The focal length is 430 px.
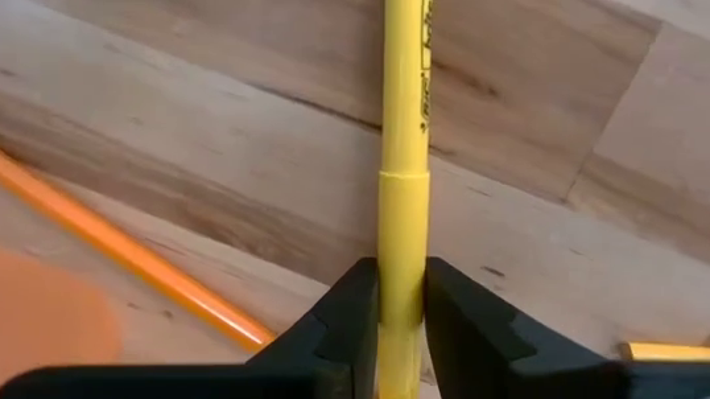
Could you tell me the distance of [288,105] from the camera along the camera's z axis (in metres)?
0.106

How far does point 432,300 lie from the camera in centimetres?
9.2

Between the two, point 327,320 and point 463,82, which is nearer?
point 327,320

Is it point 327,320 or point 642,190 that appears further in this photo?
point 642,190

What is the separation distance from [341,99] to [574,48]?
0.053 metres

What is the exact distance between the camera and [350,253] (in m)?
0.115

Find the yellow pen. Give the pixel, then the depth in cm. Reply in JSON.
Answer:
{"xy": [403, 122], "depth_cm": 9.2}

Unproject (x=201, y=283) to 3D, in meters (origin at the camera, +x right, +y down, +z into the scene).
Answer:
(-0.044, 0.024, 0.124)

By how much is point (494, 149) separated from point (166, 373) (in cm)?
8.6

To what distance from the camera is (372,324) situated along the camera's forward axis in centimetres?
8.0

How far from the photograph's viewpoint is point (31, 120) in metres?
0.119

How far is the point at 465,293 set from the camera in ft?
0.267

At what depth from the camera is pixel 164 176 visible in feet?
0.384

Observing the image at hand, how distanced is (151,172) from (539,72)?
0.102 meters

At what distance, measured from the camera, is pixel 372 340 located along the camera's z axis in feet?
0.267

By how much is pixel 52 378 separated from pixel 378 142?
3.20 inches

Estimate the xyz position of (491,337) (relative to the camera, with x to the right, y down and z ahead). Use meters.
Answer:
(0.021, 0.021, 0.065)
